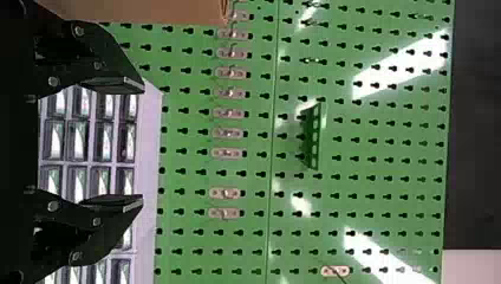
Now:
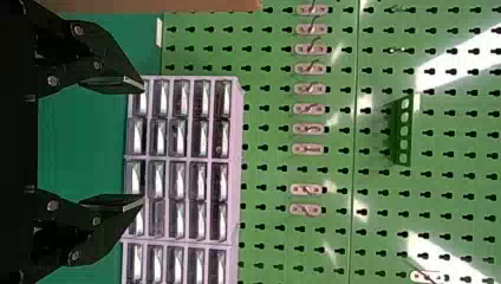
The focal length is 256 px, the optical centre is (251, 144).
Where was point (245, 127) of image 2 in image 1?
[163, 129]
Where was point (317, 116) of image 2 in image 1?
[236, 120]
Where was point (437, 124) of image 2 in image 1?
[345, 131]
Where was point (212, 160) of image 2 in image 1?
[116, 164]
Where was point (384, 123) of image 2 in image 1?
[300, 129]
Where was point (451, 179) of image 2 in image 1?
[356, 181]
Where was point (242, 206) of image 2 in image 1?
[159, 211]
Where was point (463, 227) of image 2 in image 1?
[365, 224]
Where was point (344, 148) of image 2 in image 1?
[262, 152]
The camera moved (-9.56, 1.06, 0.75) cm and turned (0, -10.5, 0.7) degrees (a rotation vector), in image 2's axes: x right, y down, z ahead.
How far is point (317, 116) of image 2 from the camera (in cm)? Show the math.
Same point in image 1: (236, 120)
Lens distortion: small
Without the rotation = (236, 120) rotated by (0, 10.5, -0.7) degrees = (283, 120)
Parallax in x = 283 − 317 = -34 px
Pixels from centre = 283 − 251 = 32 px
Depth = (focal length × move right − pixels from centre × move ahead) ÷ parallax = (256 × (-9.56) − 32 × 0.75) ÷ (-34) = (-2447.36 − 24) ÷ (-34) = -2471.36 ÷ (-34) = 72.7 cm
